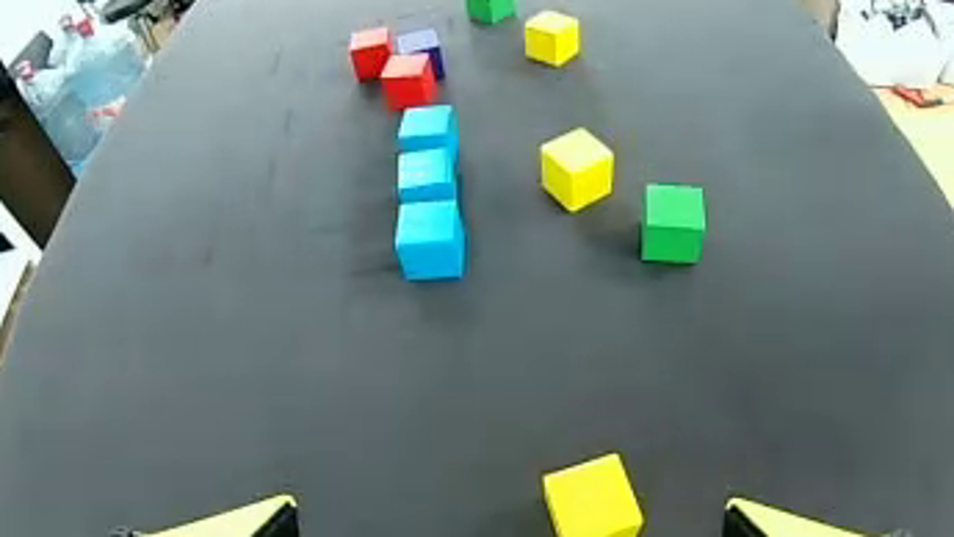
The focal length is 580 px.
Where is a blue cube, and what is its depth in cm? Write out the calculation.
Location: (429, 228)
Opposite edges: (429, 203), (429, 278)
Span in the image = 278 - 203 = 75 px
Actual span ≈ 3.9 cm
Depth = focal length × actual span / span in the image = 580 × 3.9 / 75 = 30.2 cm
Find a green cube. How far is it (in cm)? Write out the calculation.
Location: (676, 225)
Opposite edges: (674, 186), (674, 261)
Span in the image = 261 - 186 = 75 px
Actual span ≈ 3.9 cm
Depth = focal length × actual span / span in the image = 580 × 3.9 / 75 = 30.2 cm
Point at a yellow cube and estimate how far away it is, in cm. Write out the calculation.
Location: (576, 159)
Opposite edges: (543, 185), (610, 151)
Span in the image = √((610 - 543)² + (185 - 151)²) = 75 px
Actual span ≈ 4.3 cm
Depth = focal length × actual span / span in the image = 580 × 4.3 / 75 = 33.3 cm
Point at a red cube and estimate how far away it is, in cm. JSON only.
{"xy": [410, 87], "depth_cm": 38.6}
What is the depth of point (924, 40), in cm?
144.5
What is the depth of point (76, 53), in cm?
151.5
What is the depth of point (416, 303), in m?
0.30
